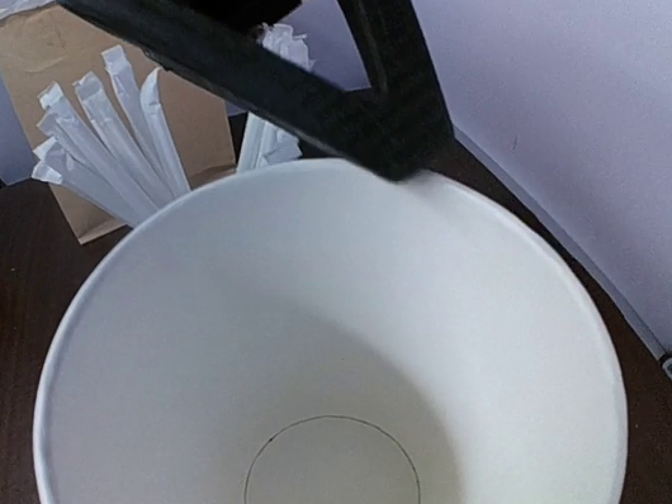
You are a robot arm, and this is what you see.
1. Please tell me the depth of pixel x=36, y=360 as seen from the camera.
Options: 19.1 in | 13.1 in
13.1 in
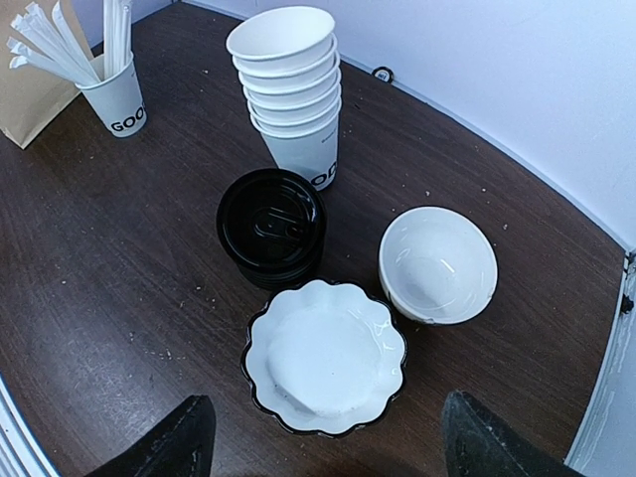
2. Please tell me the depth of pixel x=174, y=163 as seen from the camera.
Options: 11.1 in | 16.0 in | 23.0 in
16.0 in
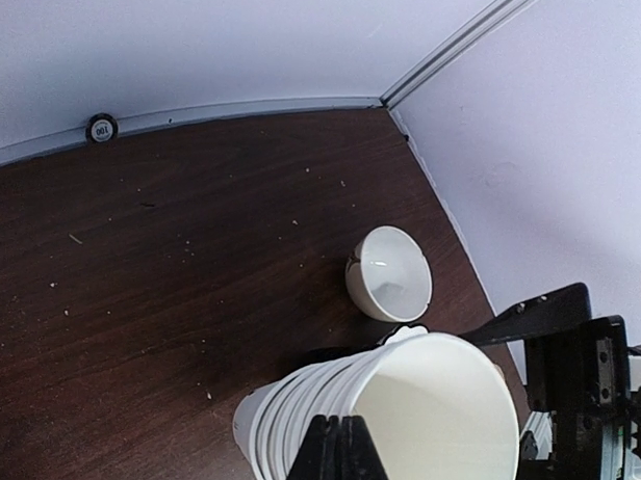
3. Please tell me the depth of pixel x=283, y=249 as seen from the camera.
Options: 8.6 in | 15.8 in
15.8 in
